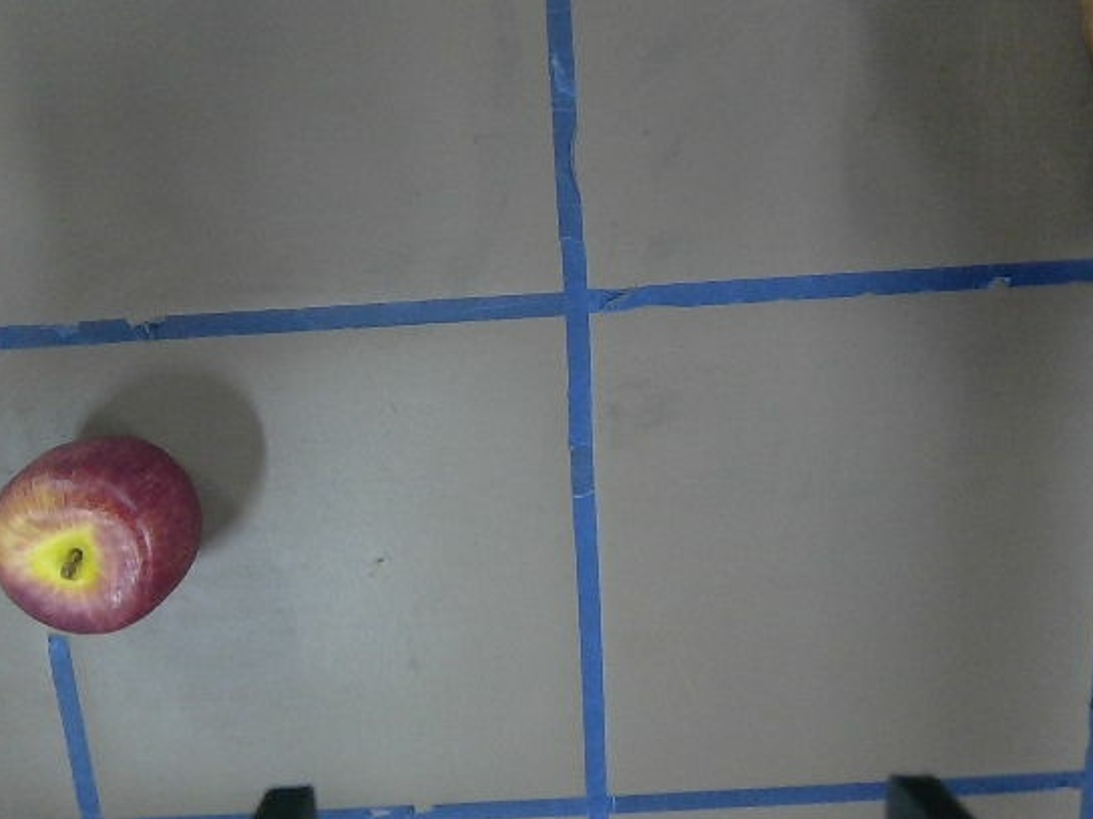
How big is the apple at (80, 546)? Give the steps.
True size ~ 7.9 cm
Edges: (21, 606), (170, 457)
Size in pixels = sqrt((170 - 21)**2 + (606 - 457)**2) = 211 px
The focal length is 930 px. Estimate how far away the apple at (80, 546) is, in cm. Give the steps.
Distance from the camera = focal length * true size / size in pixels = 930 * 7.9 / 211 = 34.8 cm
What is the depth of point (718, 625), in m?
0.427
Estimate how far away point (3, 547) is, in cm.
35.4
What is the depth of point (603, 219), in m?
0.383
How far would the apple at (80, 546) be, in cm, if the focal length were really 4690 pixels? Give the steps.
Distance from the camera = focal length * true size / size in pixels = 4690 * 7.9 / 211 = 175.6 cm
